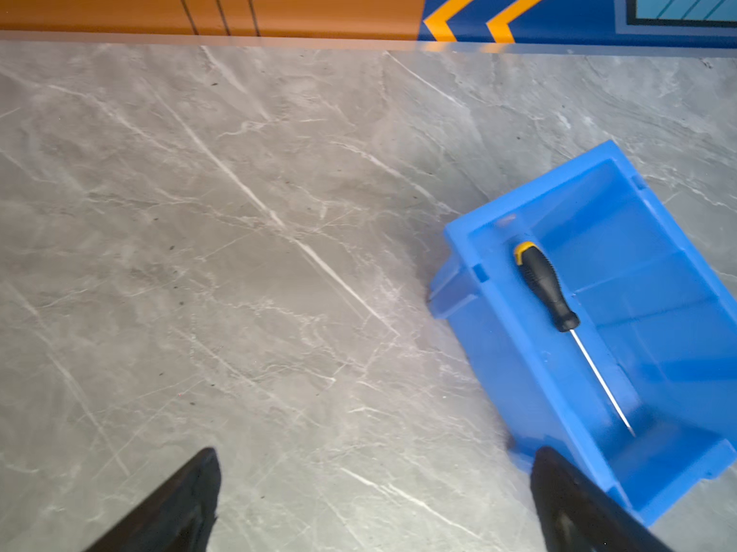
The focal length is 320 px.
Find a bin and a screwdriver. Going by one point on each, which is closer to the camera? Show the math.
Bin: pixel (667, 308), depth ≈ 25.3 cm
Screwdriver: pixel (547, 289), depth ≈ 30.2 cm
Depths: 25.3 < 30.2
Closer to the camera: bin
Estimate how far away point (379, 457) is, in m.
0.271
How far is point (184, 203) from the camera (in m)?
0.314
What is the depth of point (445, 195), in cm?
34.4
